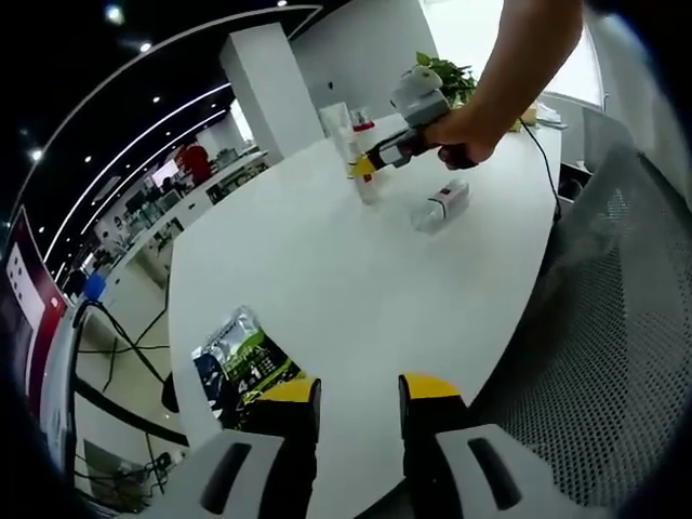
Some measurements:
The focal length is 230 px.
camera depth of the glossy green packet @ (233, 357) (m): 0.227
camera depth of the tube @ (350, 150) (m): 0.340
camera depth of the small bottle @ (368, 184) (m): 0.375
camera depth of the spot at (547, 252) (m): 0.201
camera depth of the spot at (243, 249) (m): 0.418
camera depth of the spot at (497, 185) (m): 0.326
